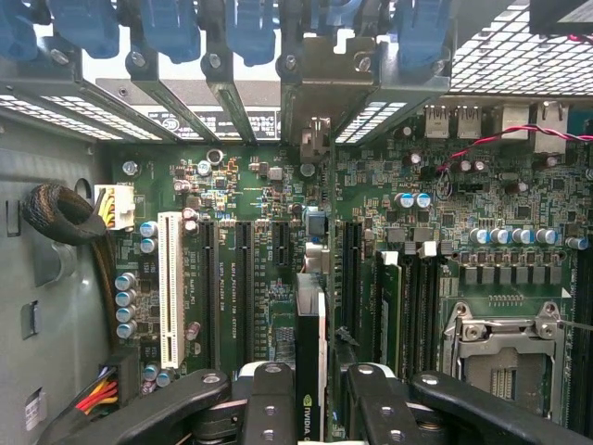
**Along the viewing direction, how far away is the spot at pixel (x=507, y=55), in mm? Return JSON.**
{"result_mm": 128}

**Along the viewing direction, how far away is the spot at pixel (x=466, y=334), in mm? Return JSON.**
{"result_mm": 215}

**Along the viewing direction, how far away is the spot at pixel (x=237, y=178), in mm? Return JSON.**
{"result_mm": 208}

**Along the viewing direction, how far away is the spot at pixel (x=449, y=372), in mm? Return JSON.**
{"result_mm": 217}

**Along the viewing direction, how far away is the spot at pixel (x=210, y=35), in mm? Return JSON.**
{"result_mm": 93}

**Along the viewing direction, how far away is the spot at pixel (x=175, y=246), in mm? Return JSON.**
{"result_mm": 199}

